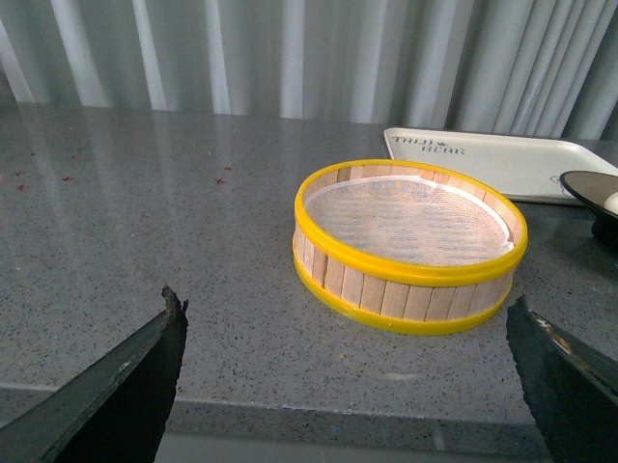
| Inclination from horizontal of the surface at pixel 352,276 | 89° |
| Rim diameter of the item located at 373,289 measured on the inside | 21 centimetres |
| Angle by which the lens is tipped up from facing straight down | 58° |
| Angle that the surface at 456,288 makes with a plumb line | 5° |
